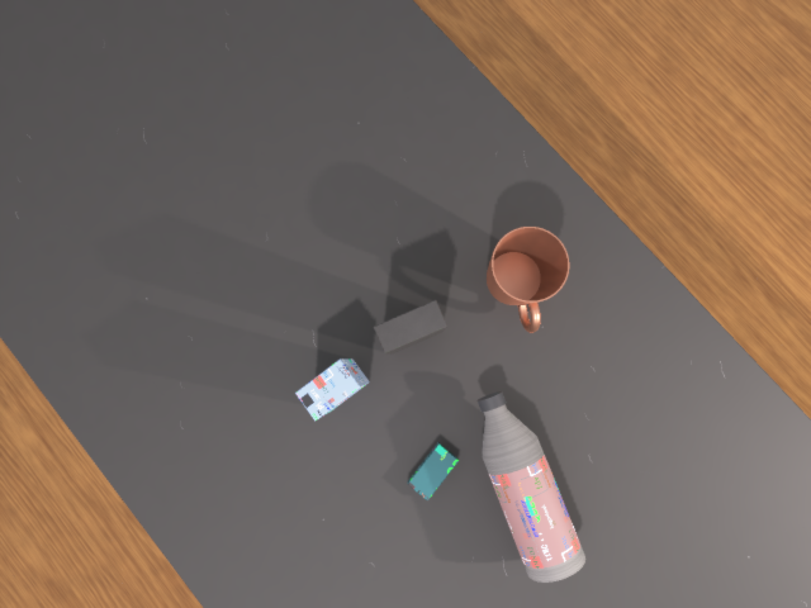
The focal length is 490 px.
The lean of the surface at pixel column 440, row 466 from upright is 90°.
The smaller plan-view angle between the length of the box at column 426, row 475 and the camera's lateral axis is 51°.
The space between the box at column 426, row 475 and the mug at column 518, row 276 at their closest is 16.4cm.
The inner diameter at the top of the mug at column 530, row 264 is 7.7cm.
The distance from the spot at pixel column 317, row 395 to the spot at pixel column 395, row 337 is 10.2cm.
